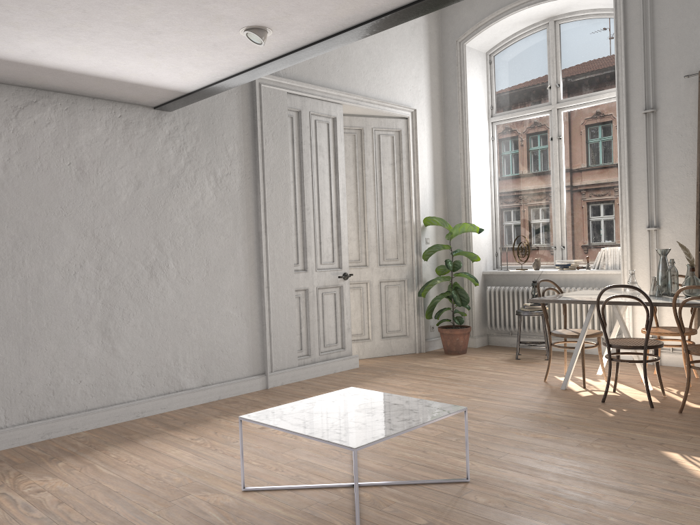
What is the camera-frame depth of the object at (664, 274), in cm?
506.0
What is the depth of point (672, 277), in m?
4.870
